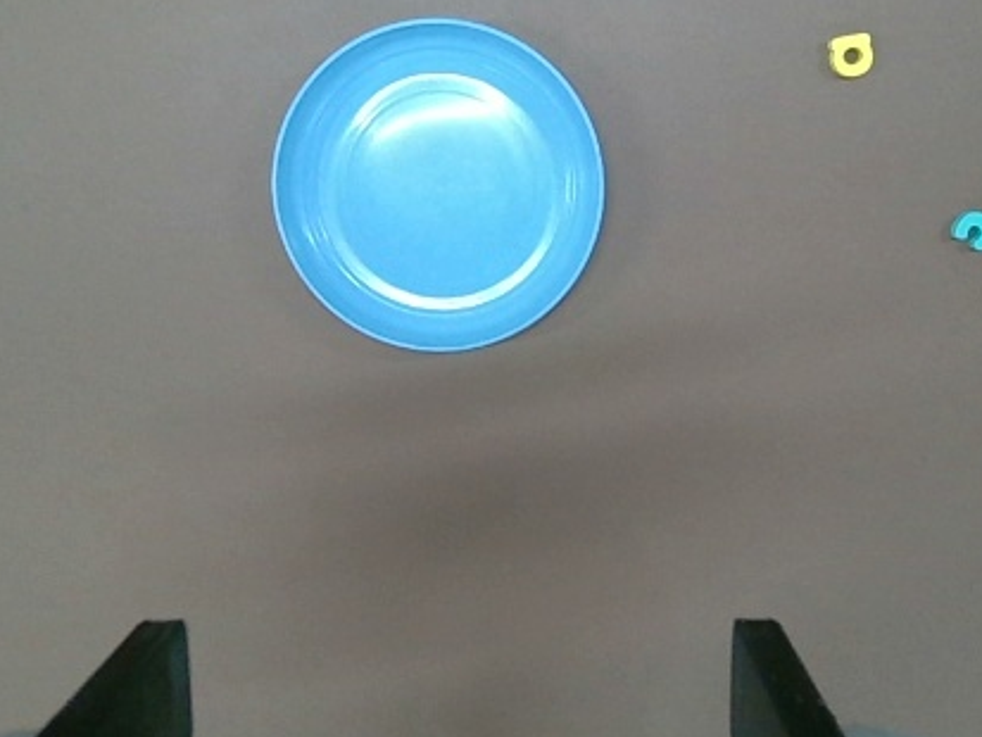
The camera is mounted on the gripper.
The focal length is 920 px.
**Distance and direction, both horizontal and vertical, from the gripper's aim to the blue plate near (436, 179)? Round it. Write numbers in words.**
left four centimetres and up nine centimetres

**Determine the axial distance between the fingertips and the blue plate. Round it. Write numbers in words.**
forty-one centimetres

